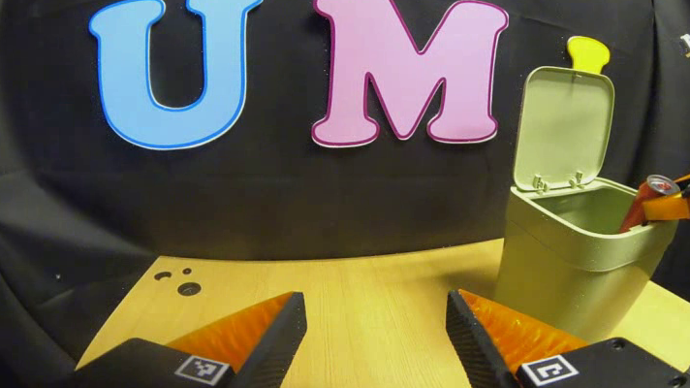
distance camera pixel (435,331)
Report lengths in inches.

18.5 inches

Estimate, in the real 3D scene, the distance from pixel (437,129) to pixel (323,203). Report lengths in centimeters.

26.7 centimeters

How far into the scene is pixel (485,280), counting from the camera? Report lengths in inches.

23.1 inches

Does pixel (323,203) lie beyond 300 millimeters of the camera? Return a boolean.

true

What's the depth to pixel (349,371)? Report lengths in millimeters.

399 millimeters

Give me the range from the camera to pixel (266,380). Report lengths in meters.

0.091 meters

